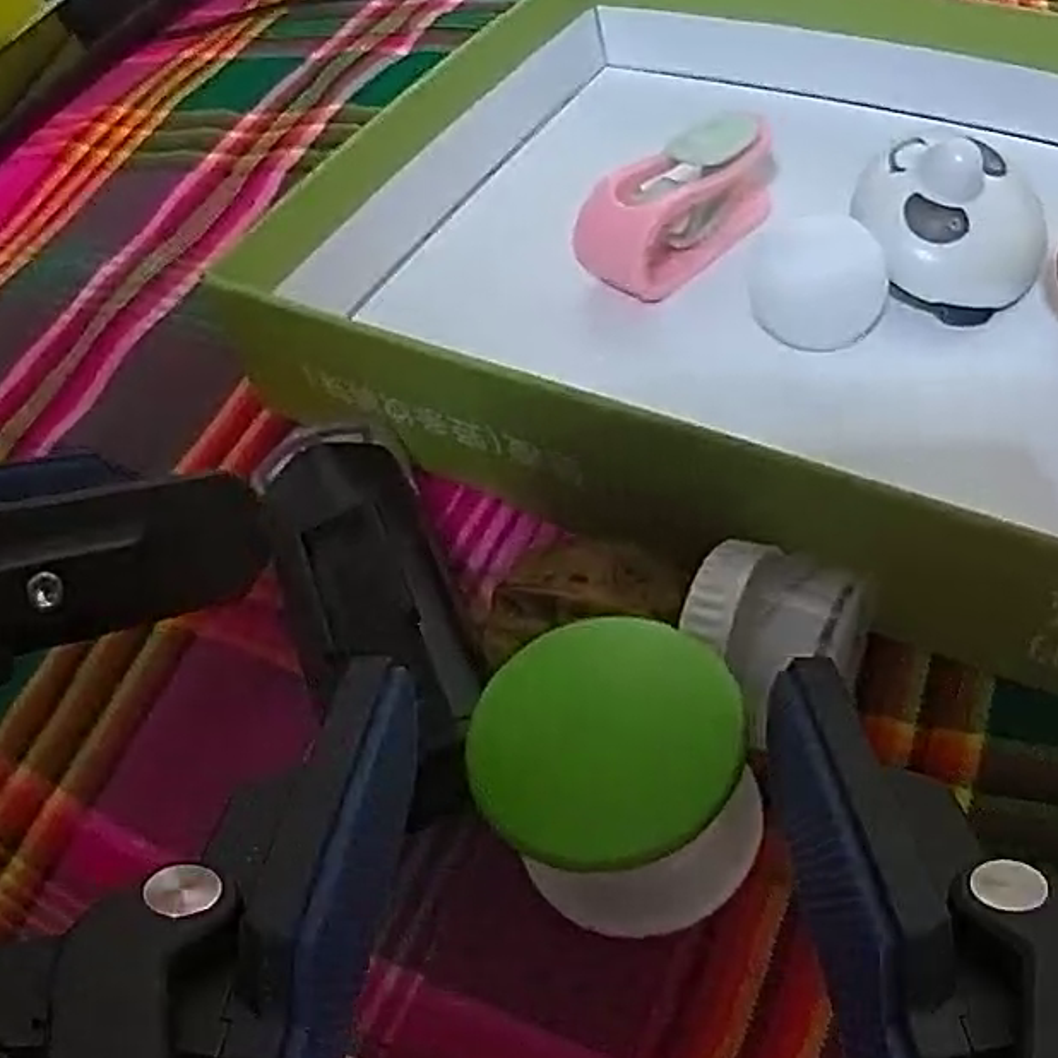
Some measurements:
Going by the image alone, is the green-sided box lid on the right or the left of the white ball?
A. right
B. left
B

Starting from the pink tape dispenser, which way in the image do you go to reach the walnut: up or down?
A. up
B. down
B

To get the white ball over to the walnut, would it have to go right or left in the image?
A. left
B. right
A

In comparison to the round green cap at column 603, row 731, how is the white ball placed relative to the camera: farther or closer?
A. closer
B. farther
B

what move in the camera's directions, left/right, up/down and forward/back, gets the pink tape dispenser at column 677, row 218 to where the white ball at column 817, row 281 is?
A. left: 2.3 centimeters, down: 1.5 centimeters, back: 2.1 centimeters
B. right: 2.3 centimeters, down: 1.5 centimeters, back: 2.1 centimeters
B

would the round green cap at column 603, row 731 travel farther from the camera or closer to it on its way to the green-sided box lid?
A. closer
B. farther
B

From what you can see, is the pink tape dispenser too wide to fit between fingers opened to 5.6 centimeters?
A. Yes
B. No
B

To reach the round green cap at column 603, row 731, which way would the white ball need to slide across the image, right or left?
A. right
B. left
B

